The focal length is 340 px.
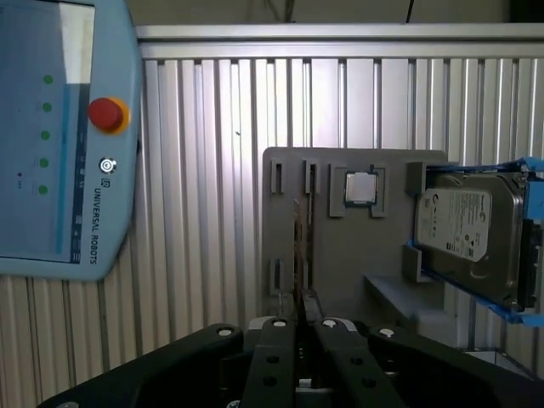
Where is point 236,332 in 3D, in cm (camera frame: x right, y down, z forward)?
(-1.2, 4.0, 10.7)

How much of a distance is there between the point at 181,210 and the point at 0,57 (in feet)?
0.755

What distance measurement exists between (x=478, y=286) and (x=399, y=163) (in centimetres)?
15.5

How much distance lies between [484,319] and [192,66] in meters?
0.449

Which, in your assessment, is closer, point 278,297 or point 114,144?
point 114,144

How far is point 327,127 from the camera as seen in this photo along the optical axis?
374 millimetres

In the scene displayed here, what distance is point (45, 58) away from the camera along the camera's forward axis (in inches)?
12.95

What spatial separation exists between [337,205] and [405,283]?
124 mm

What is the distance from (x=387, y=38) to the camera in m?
0.368

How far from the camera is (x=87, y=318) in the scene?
0.386 meters

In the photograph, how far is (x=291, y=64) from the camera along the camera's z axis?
1.208 feet

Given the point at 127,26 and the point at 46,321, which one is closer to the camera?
the point at 127,26

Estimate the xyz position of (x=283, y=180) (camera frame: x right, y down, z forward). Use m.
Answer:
(0.011, -0.029, 0.353)

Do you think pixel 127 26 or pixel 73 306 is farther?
pixel 73 306

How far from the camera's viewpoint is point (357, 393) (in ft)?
0.239

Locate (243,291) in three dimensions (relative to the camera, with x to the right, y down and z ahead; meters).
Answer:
(-0.034, 0.096, 0.386)

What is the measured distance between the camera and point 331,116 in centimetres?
37.4

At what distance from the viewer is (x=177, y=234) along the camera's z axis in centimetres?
37.8

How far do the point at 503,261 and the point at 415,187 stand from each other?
126 millimetres

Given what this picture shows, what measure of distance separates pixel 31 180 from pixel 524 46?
1.812ft

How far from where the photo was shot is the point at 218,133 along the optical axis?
0.371 metres
